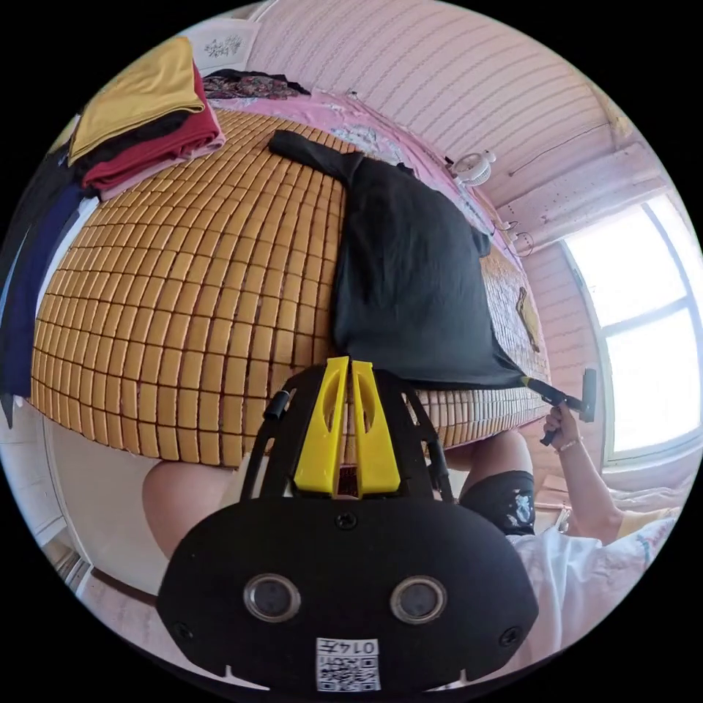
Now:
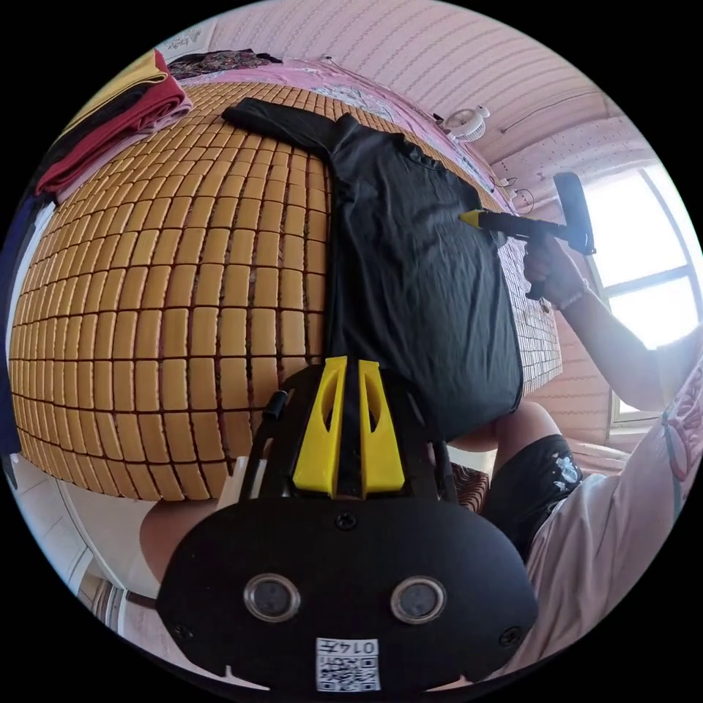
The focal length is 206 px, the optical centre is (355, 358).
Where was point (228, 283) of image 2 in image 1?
[243, 304]
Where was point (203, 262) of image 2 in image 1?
[225, 286]
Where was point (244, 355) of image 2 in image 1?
[247, 358]
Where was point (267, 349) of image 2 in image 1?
[263, 356]
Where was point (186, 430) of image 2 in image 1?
[194, 403]
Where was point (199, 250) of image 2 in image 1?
[223, 277]
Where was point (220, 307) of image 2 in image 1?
[233, 321]
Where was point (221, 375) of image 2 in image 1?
[227, 369]
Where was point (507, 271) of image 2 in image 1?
[494, 311]
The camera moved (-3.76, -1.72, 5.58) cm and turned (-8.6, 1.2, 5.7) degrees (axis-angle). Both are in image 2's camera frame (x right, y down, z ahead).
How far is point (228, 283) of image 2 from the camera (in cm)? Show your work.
Same point in image 1: (243, 304)
Lens distortion: too large to triangulate
Depth by eye ~ 14.8 cm
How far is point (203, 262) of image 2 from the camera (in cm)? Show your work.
Same point in image 1: (225, 286)
Lens distortion: too large to triangulate
Depth by eye ~ 13.8 cm
